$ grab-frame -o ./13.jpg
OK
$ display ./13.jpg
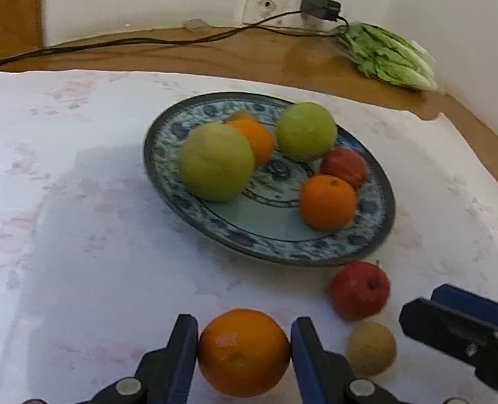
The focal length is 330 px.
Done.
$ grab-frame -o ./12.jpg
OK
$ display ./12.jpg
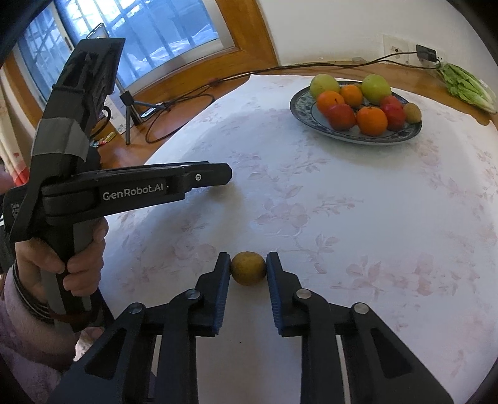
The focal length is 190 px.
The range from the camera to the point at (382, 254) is 10.7 centimeters.
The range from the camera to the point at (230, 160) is 21.1 centimeters.
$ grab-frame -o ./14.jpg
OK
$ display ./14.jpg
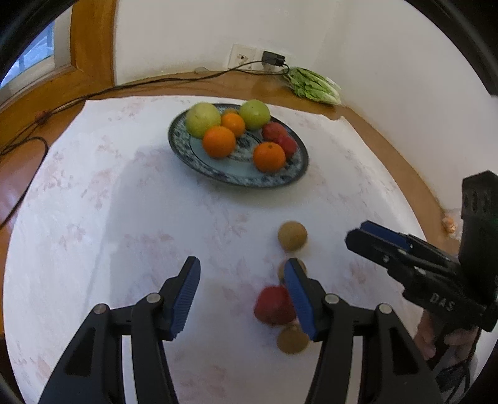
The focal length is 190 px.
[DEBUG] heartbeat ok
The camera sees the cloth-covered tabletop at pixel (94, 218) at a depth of 13.4 centimeters.
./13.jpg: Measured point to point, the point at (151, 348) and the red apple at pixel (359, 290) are 10.1 centimeters apart.
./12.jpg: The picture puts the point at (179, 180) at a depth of 9.7 centimeters.
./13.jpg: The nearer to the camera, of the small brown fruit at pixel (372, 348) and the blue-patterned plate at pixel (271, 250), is the small brown fruit.
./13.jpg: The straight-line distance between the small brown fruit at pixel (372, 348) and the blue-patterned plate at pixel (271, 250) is 7.2 centimeters.
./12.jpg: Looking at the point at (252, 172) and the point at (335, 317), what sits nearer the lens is the point at (335, 317).
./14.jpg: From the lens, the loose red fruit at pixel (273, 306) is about 11.2 centimeters away.
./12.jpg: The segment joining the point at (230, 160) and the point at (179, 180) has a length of 12.1 centimeters.
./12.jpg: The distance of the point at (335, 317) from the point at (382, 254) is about 7.0 centimeters.
